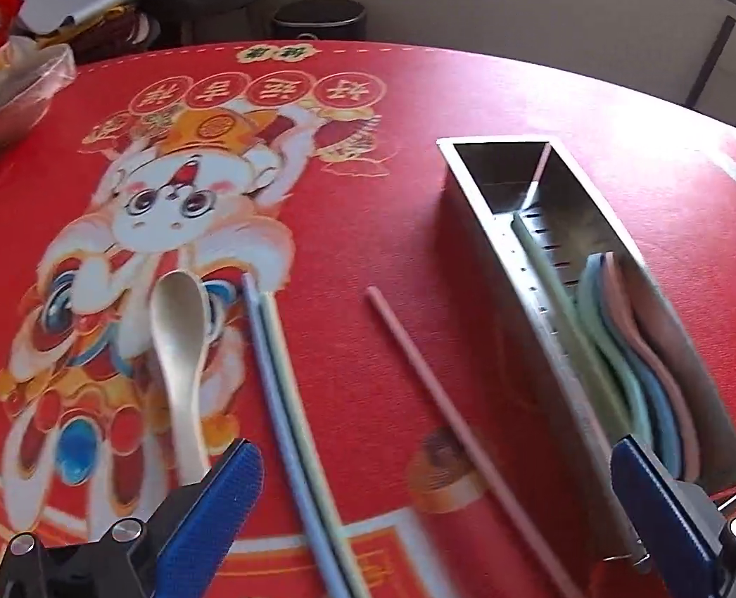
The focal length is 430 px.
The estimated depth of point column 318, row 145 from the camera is 342 millimetres.
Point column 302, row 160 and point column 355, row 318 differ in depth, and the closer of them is point column 355, row 318.
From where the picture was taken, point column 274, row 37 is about 923 millimetres away.
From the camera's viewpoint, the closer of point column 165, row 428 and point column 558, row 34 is point column 165, row 428.
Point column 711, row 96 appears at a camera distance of 988 millimetres.
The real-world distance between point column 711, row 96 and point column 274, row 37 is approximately 1361 millimetres.
